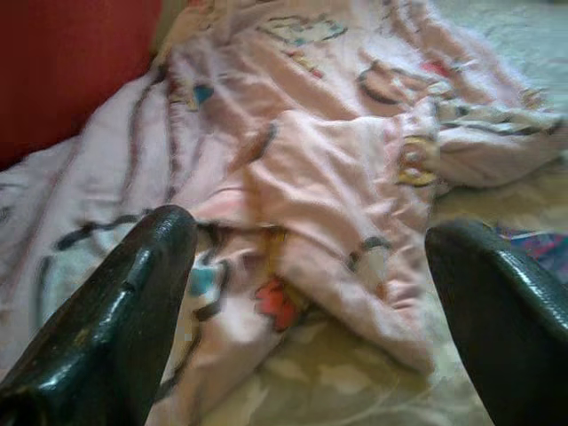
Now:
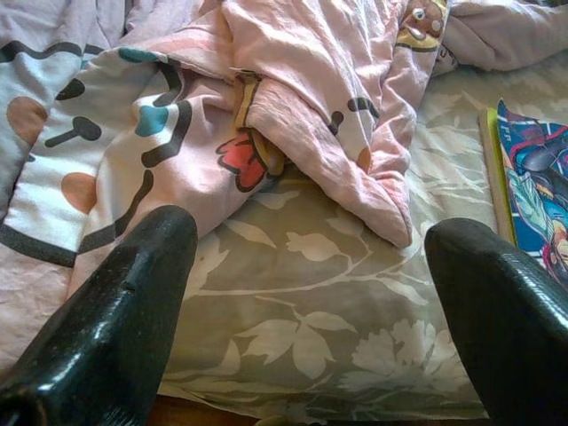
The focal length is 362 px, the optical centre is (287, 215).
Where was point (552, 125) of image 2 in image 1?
[550, 235]
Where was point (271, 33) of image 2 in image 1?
[291, 193]
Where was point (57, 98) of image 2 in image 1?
hidden
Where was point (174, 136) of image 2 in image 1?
[218, 291]
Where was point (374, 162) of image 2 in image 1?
[390, 293]
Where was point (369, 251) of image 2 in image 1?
[397, 381]
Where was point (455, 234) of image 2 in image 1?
on the gripper
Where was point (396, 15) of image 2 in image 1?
[394, 158]
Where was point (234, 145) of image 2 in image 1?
[268, 291]
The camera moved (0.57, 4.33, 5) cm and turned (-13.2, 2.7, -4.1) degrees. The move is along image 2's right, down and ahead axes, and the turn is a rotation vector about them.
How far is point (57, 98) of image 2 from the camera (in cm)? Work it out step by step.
In image 1: hidden, so can't triangulate
Estimated depth ≈ 24.7 cm
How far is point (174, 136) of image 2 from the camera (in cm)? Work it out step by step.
In image 1: (218, 291)
Lens distortion: small
Corrected for the turn = (218, 291) rotated by (13.2, -2.7, 4.1) degrees = (199, 201)
Shift in y = 201 − 136 = 65 px
Pixels from centre = 201 − 215 = -14 px
Depth = (focal length × move down − pixels from centre × move ahead) ÷ shift = (362 × 4.33 − (-14) × 5) ÷ 65 = (1567.46 − (-70)) ÷ 65 = 1637.46 ÷ 65 = 25.2 cm
